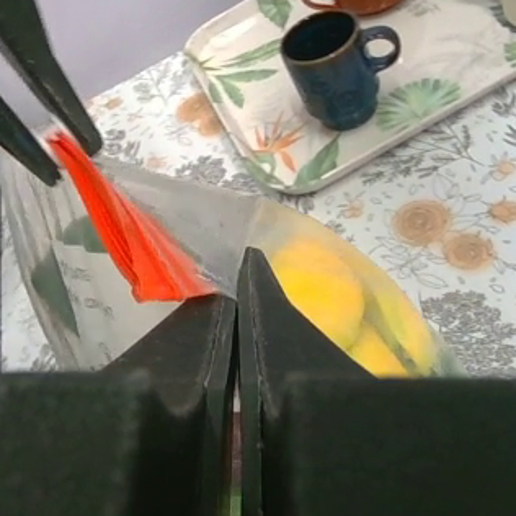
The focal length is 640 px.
> Is the dark blue cup too wide for a 14 centimetres grip?
[a] Yes
[b] No
b
> Using the wrist camera's axes, express the position of the dark blue cup at (330,64) relative to the leaf-printed tray at (461,51) as left/right, up/down and forward/back distances.
[a] 12 centimetres to the right; 2 centimetres down; 7 centimetres back
[b] 12 centimetres to the left; 2 centimetres down; 7 centimetres back
[c] 12 centimetres to the right; 2 centimetres up; 7 centimetres back
[d] 12 centimetres to the left; 2 centimetres up; 7 centimetres back
b
